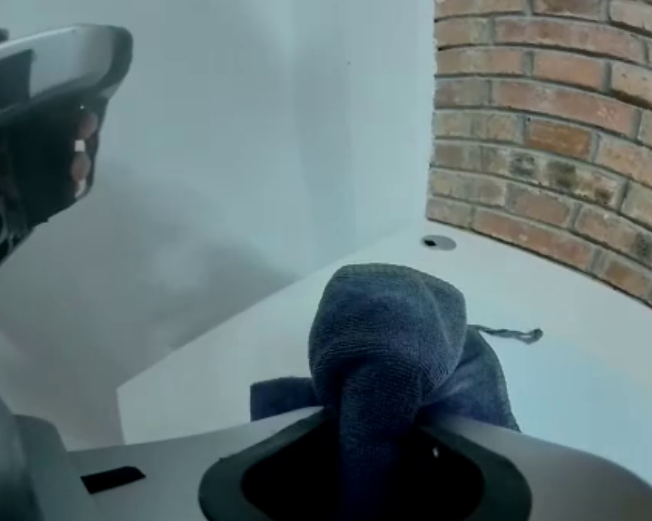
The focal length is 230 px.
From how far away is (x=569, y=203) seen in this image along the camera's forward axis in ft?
0.87

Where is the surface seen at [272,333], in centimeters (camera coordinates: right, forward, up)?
(-6.5, 27.0, -8.5)

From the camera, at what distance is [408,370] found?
7.3 centimetres

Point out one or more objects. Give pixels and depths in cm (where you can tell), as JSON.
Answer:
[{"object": "brick wall", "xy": [606, 87]}, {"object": "pale flat panel", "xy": [635, 398]}, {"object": "bunched dark blue cloth", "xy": [388, 340], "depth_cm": 7.8}]

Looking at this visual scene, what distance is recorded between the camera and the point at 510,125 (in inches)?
12.04

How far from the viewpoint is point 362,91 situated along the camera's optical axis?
325 mm

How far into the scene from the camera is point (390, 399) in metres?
0.07

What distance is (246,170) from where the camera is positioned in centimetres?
28.1

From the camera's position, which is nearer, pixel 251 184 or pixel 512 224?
pixel 251 184

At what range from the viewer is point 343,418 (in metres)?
0.07

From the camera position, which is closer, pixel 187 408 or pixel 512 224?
pixel 187 408

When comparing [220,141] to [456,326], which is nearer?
[456,326]

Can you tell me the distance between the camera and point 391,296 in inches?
3.52

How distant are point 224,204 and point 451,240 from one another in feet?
1.28

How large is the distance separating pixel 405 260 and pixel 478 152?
257 millimetres

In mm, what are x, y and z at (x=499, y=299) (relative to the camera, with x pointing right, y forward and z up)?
(233, 260, -47)

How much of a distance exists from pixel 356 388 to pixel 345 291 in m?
0.04

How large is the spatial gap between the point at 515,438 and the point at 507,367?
0.18 m
